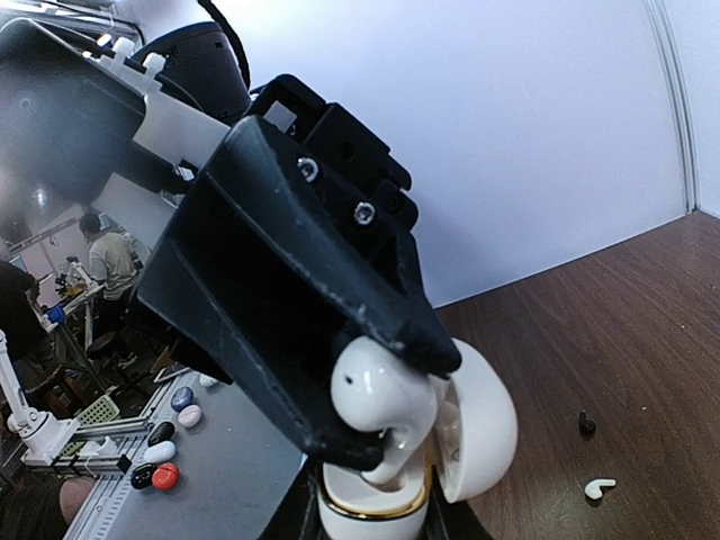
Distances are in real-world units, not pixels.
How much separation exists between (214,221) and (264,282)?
2.3 centimetres

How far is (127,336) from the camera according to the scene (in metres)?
2.92

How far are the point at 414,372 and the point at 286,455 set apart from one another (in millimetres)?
500

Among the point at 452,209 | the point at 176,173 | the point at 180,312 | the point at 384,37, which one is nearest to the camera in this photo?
the point at 180,312

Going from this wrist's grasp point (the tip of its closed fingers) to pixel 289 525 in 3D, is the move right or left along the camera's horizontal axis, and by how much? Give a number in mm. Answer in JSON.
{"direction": "left", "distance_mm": 17}

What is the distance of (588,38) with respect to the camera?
1.754ft

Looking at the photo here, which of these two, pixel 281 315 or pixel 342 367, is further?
pixel 281 315

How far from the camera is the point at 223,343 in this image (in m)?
0.07

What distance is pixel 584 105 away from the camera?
58.5cm

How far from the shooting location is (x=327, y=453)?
50 mm

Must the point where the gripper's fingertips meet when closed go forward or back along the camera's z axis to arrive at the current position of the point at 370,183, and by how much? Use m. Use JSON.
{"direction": "forward", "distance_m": 0.037}

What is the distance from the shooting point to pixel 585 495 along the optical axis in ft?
0.89

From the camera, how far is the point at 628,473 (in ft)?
0.88

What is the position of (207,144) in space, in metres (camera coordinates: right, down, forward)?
(-0.049, -0.039, 0.109)

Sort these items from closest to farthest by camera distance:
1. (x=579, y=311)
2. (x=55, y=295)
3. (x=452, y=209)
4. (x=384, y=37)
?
(x=579, y=311) → (x=384, y=37) → (x=452, y=209) → (x=55, y=295)

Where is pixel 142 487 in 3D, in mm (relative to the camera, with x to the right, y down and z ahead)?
(-360, 355, 472)

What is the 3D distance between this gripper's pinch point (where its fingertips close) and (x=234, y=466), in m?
0.49

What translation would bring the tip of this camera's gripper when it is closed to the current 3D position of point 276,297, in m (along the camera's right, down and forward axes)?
(-0.028, -0.046, 0.017)

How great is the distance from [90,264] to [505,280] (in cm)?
344.1

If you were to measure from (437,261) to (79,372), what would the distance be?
3.14 m

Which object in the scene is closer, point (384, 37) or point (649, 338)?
point (649, 338)

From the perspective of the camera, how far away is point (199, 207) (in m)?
0.10

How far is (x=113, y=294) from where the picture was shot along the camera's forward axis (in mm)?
2904

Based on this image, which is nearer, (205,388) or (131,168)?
(131,168)

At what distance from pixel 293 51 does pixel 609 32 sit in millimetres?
593

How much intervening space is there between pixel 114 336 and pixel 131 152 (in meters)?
3.36

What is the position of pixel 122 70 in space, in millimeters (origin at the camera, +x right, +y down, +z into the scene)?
(-70, -57, 84)
